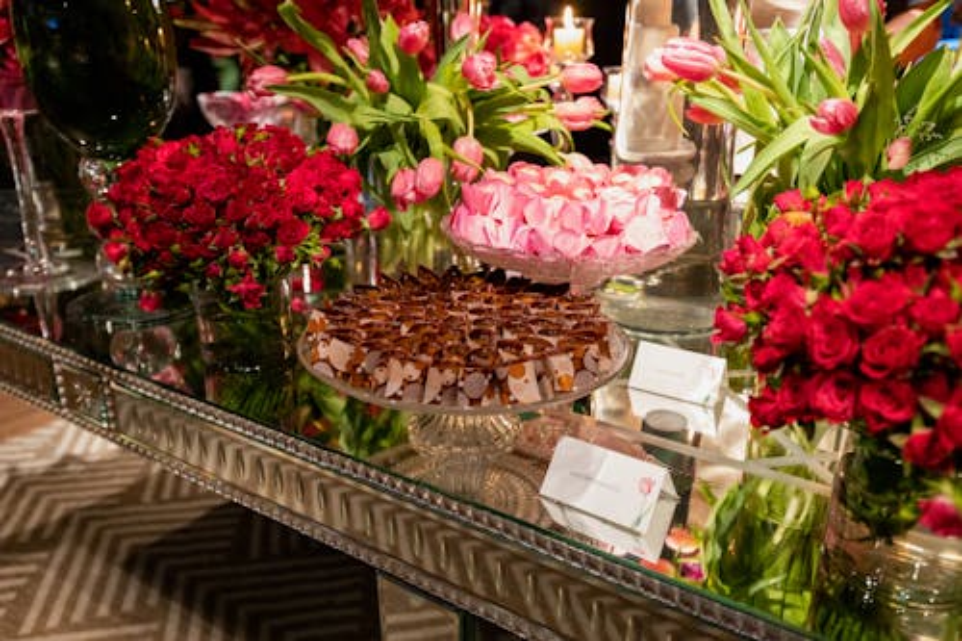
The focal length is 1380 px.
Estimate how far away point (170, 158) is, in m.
1.32
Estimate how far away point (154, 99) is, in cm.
152.1
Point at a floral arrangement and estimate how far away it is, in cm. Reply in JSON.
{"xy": [226, 210], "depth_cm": 129.1}
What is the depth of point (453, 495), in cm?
112.0
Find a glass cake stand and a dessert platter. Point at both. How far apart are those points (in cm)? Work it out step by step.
Glass cake stand: at (474, 435), depth: about 121.4 cm
Dessert platter: at (464, 355), depth: about 111.0 cm
Offset across the image: about 7.4 cm
Depth offset = 121.4 - 111.0 = 10.4 cm
Distance = sqrt(offset across the image^2 + depth offset^2) = sqrt(7.4^2 + 10.4^2) = 12.8 cm
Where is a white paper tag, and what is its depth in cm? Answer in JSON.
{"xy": [607, 484], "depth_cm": 109.3}
